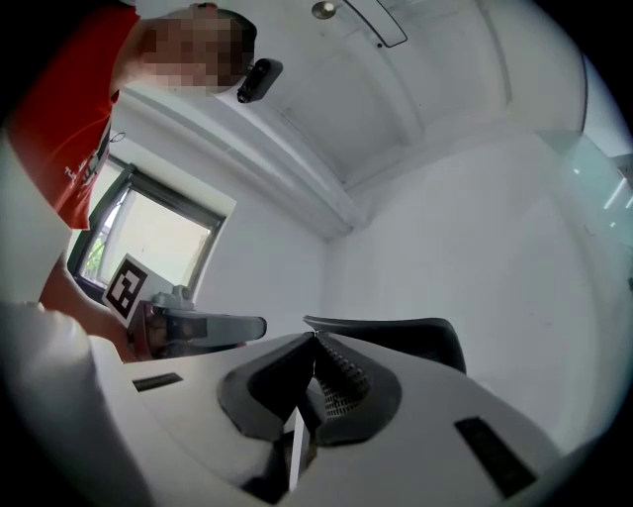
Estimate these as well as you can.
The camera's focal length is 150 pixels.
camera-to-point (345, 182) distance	2.26 m.
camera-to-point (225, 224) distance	0.95 m.
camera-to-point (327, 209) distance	1.47 m.
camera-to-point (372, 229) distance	1.57 m.
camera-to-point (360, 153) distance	2.11 m.
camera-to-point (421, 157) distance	1.51 m.
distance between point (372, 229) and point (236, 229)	1.32 m.
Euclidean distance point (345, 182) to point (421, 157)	1.18 m.
